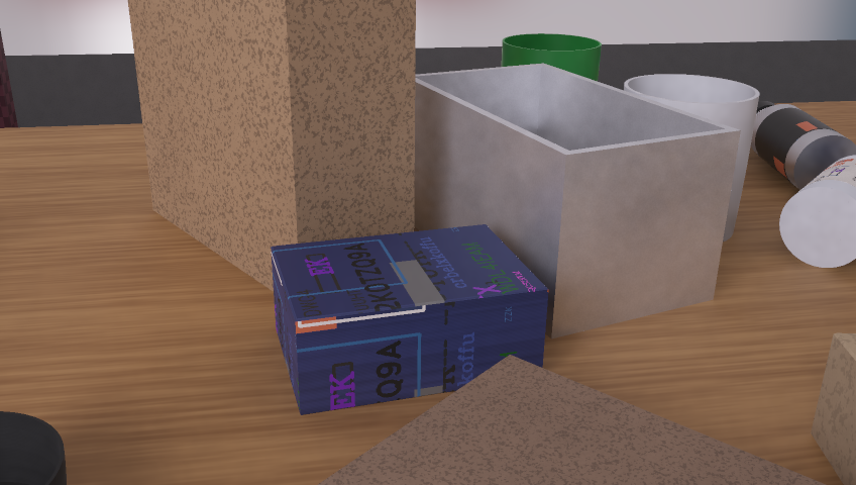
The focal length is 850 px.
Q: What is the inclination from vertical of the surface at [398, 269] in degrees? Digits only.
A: 90
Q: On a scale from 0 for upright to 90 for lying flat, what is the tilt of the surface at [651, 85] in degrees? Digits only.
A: 0
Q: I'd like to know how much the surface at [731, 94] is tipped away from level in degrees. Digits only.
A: 90
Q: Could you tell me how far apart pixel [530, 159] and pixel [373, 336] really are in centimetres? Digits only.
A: 11
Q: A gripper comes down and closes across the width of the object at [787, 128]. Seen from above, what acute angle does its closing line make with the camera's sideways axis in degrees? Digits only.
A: 0
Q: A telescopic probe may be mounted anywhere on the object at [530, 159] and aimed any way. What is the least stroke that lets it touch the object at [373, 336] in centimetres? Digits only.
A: 1
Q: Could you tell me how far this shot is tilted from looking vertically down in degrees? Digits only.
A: 67
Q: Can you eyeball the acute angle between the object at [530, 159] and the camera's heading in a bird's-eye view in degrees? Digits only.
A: 26
